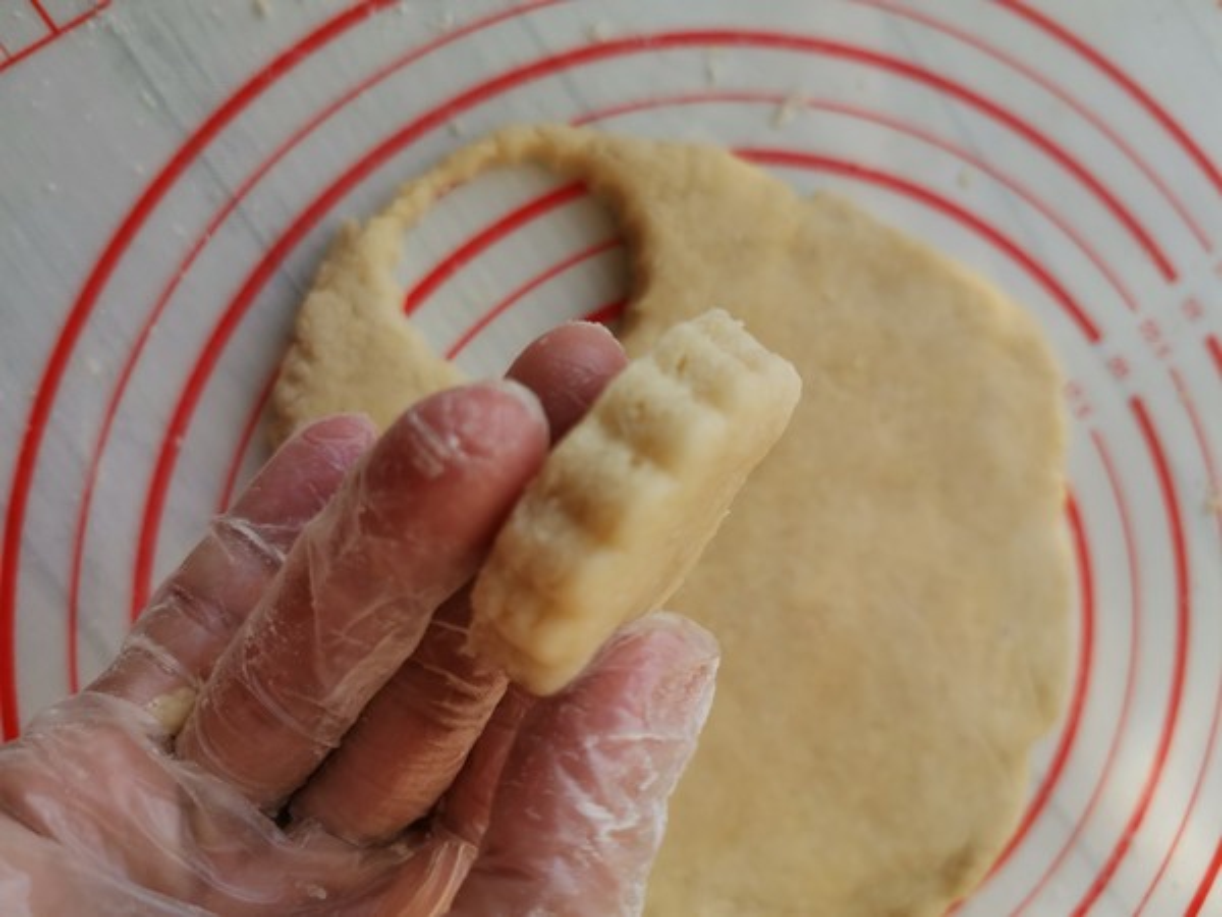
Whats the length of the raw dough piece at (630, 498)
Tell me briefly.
The longest measurement of the raw dough piece at (630, 498) is around 0.050 meters.
